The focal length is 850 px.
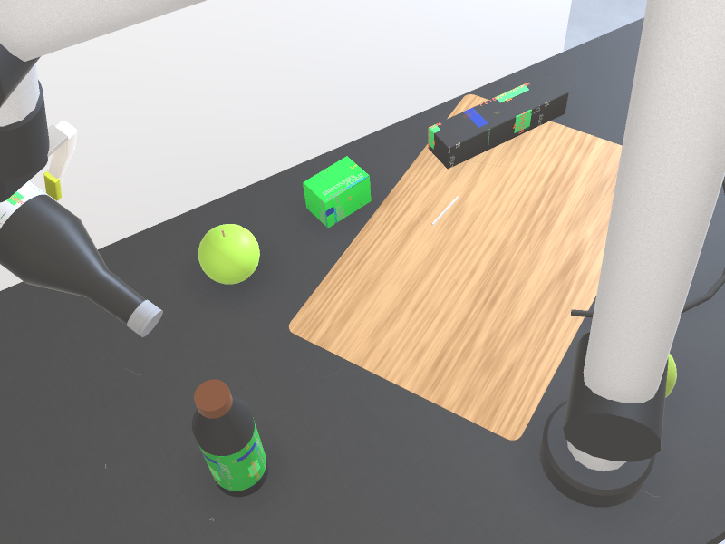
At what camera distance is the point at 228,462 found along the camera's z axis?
0.750 meters

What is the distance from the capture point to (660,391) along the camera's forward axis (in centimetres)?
69.3

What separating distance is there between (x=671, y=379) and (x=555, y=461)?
0.460 ft

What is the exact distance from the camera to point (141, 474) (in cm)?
82.9

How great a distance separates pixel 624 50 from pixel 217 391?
2.598 feet

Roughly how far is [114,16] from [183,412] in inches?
19.19

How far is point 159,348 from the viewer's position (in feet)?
3.012

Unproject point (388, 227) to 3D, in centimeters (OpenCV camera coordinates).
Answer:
(3.1, -5.3, 100.6)

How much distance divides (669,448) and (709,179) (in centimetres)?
41.7

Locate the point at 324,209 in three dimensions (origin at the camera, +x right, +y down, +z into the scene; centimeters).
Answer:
(-4.4, -7.2, 98.5)

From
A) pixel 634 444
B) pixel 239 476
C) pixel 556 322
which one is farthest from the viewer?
pixel 556 322

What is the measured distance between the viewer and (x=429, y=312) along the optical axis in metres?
0.929

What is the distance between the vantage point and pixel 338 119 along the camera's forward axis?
1.530 meters

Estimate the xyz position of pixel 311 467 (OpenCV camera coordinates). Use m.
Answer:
(-0.050, 0.190, 0.825)

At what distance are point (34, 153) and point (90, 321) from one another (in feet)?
1.114

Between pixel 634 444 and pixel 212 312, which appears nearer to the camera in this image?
pixel 634 444

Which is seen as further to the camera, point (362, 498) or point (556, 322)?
point (556, 322)

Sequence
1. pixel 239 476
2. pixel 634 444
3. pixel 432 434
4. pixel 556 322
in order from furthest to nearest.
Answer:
pixel 556 322 > pixel 432 434 > pixel 239 476 > pixel 634 444

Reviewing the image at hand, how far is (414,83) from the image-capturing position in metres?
1.565

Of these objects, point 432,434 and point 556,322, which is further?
point 556,322

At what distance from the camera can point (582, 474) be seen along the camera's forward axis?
0.769 m

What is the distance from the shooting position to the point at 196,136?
1.393m

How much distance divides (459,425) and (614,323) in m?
0.282
